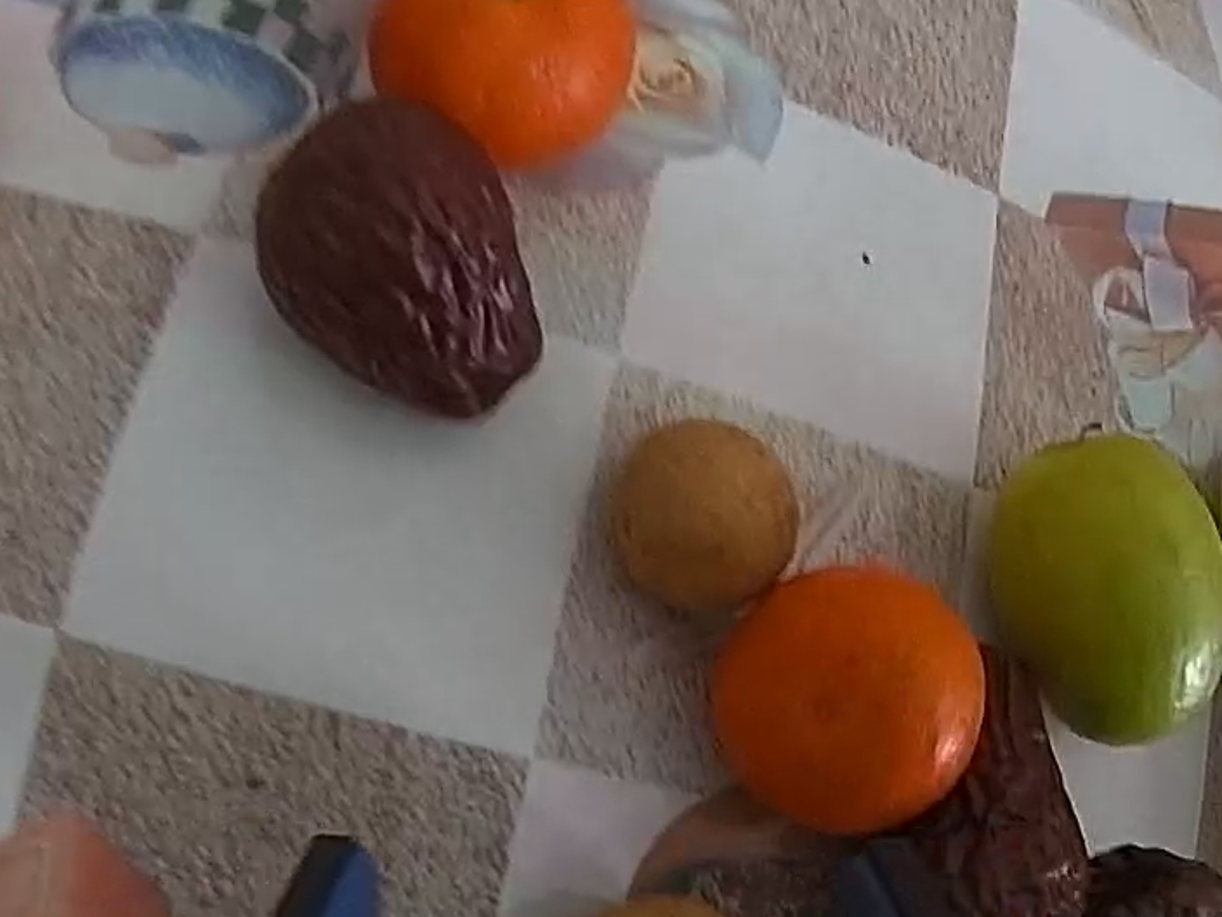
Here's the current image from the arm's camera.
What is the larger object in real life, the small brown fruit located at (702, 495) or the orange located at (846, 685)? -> orange
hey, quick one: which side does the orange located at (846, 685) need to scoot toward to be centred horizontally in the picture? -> left
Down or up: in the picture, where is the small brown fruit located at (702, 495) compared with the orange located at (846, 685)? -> up
